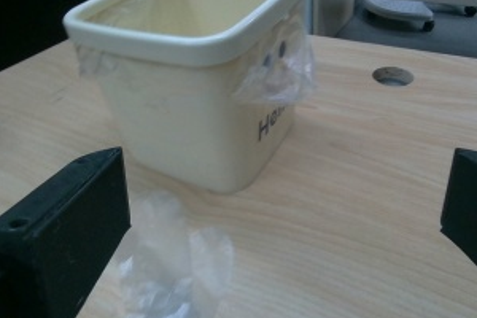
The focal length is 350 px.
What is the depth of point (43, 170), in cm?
36.4
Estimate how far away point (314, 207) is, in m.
0.297
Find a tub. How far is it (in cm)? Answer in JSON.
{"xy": [191, 67], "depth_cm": 22.7}
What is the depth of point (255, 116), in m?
0.284
